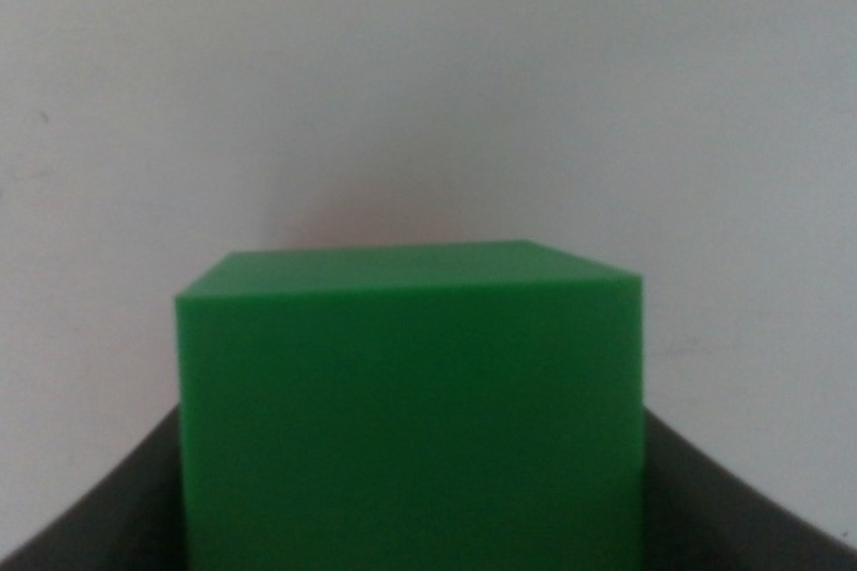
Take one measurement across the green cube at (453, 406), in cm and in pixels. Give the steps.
Real span: about 6.0 cm
Endpoints: (180, 406), (641, 406)
Apparent span = 641 - 180 = 461 px
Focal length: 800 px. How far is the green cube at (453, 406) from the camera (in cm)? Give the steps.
Depth = focal length * real span / apparent span = 800 * 6.0 / 461 = 10.4 cm
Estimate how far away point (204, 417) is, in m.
0.10
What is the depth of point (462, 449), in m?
0.10
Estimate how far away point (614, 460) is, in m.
0.10
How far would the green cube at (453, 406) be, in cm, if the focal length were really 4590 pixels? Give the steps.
Depth = focal length * real span / apparent span = 4590 * 6.0 / 461 = 59.7 cm
